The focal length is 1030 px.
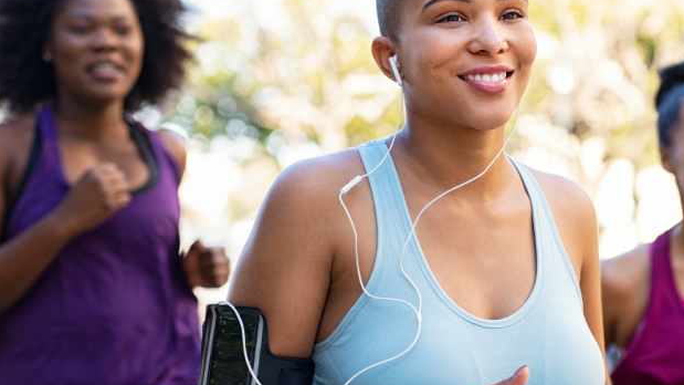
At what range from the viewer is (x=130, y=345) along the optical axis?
2704 mm

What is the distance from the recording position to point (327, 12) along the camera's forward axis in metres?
15.9

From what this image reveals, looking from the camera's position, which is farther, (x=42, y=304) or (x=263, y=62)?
(x=263, y=62)

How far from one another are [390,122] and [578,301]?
19.5 m

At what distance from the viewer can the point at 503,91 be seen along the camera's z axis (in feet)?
5.68

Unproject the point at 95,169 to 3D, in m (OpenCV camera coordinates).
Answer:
(-0.63, -0.06, 2.68)

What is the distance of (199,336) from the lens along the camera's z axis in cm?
301

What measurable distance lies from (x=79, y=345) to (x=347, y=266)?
3.98 feet

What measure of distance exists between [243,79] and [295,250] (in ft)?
62.2

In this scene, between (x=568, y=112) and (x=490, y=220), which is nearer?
(x=490, y=220)

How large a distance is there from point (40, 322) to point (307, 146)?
19828mm

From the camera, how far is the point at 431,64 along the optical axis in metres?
1.70

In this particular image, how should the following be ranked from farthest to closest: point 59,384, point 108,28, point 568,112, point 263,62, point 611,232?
point 611,232 > point 263,62 > point 568,112 > point 108,28 > point 59,384

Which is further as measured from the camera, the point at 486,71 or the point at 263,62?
the point at 263,62

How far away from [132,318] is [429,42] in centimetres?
136

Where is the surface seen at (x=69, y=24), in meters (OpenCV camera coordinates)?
(-0.80, -0.49, 3.10)

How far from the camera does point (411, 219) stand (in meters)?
1.78

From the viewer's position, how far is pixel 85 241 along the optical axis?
109 inches

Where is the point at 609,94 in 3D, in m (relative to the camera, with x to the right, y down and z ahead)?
(3.78, -1.38, 14.46)

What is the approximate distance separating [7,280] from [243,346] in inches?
47.0

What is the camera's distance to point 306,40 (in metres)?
16.7

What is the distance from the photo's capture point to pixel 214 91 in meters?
21.5

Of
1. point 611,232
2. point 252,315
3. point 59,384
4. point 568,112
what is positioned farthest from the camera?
point 611,232
